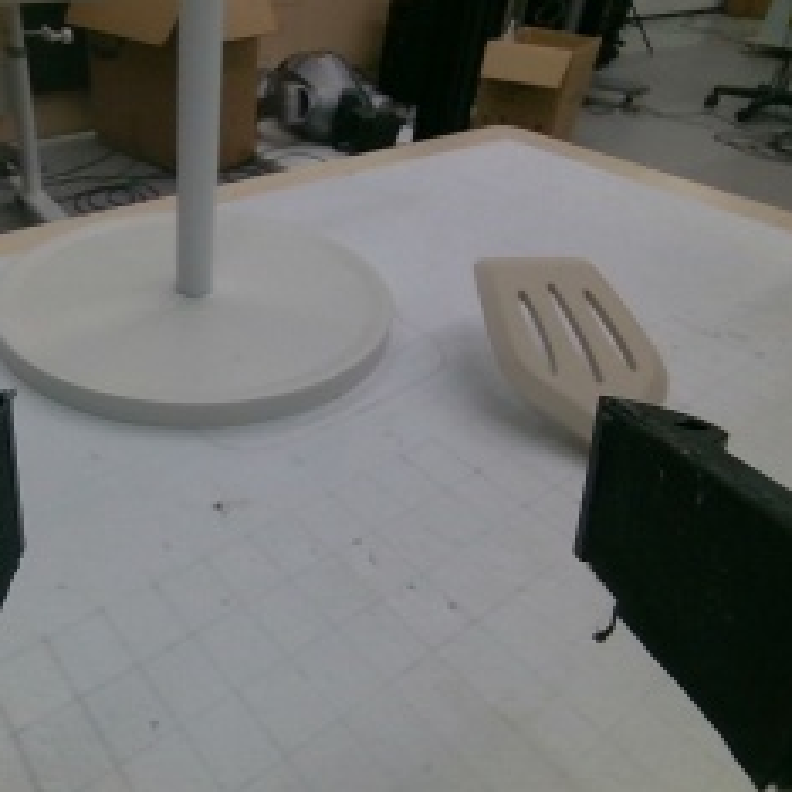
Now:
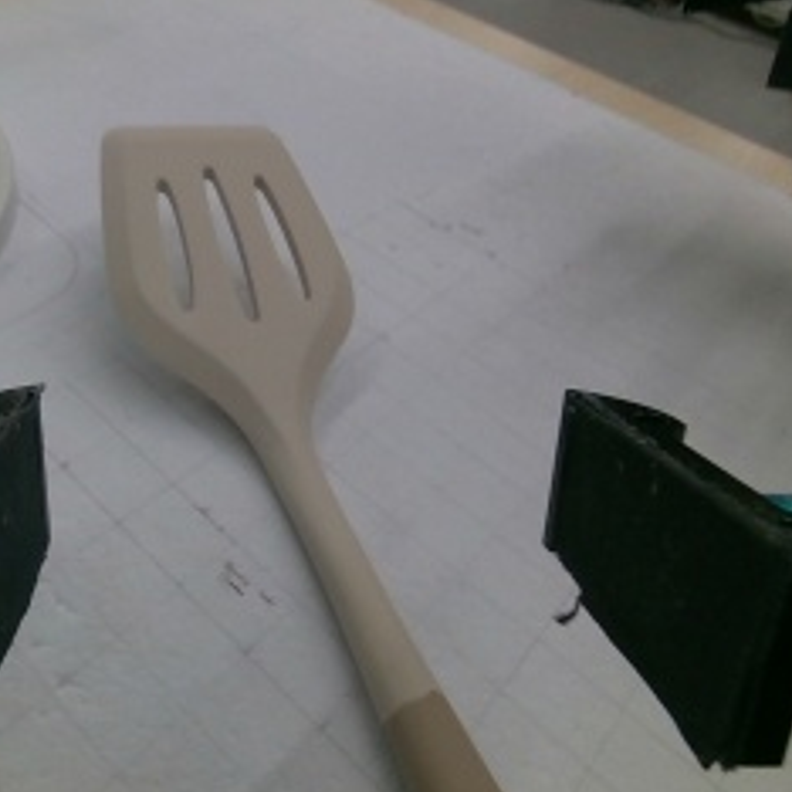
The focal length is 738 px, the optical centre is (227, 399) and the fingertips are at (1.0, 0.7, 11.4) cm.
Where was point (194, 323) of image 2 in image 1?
[561, 383]
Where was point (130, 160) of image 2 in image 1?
[498, 278]
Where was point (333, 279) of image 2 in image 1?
[650, 358]
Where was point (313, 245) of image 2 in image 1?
[631, 336]
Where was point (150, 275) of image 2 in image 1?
[525, 352]
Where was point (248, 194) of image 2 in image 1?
[580, 302]
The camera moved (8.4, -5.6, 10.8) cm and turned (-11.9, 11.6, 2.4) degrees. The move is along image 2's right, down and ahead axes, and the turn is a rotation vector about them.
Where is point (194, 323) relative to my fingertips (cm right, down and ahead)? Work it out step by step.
Match in image 1: (561, 383)
Lens distortion: small
With the camera's turn undone = (561, 383) rotated by (11.9, -11.6, -2.4) degrees = (396, 222)
Shift in x = 396 − 194 = 202 px
Pixels from centre = 396 − 227 = 169 px
Depth = (focal length × move right − pixels from centre × move ahead) ÷ shift = (738 × 8.4 − 169 × 10.8) ÷ 202 = (6199.2 − 1825.2) ÷ 202 = 4374 ÷ 202 = 21.7 cm
Right of the camera = (x − centre x) × depth ÷ focal length = (194 − 227) × 21.7 ÷ 738 = -1.0 cm
Down from the camera = (y − centre y) × depth ÷ focal length = (323 − 399) × 21.7 ÷ 738 = -2.2 cm
Offset = (right, down, depth) − fingertips = (-1.0, -2.2, 21.7) − (1.0, 0.7, 11.4) = (-2.0, -2.9, 10.3) cm
If I closed now, would that point be between the fingertips? no
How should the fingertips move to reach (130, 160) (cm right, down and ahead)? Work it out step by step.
Match in image 1: (498, 278)
Lens distortion: small
With the camera's turn undone = (498, 278) rotated by (11.9, -11.6, -2.4) degrees = (340, 115)
Shift in x = 340 − 130 = 210 px
Pixels from centre = 340 − 227 = 113 px
Depth = (focal length × move right − pixels from centre × move ahead) ÷ shift = (738 × 8.4 − 113 × 10.8) ÷ 210 = (6199.2 − 1220.4) ÷ 210 = 4978.8 ÷ 210 = 23.7 cm
Right of the camera = (x − centre x) × depth ÷ focal length = (130 − 227) × 23.7 ÷ 738 = -3.1 cm
Down from the camera = (y − centre y) × depth ÷ focal length = (160 − 399) × 23.7 ÷ 738 = -7.7 cm
Offset = (right, down, depth) − fingertips = (-3.1, -7.7, 23.7) − (1.0, 0.7, 11.4) = (-4.1, -8.4, 12.3) cm
If I closed now, would that point be between the fingertips? no
